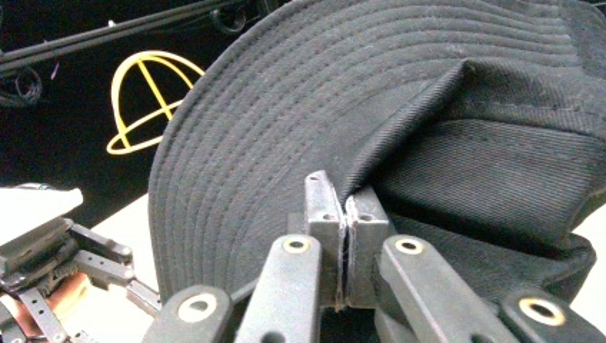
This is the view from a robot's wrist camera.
Let me know the depth of the spot at pixel (x=125, y=183).
Answer:
119.6 centimetres
Please determine how far apart the spot at pixel (x=26, y=327) and the spot at pixel (x=462, y=153) are.
Answer:
29.6 centimetres
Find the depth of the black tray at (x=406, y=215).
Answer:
Not visible
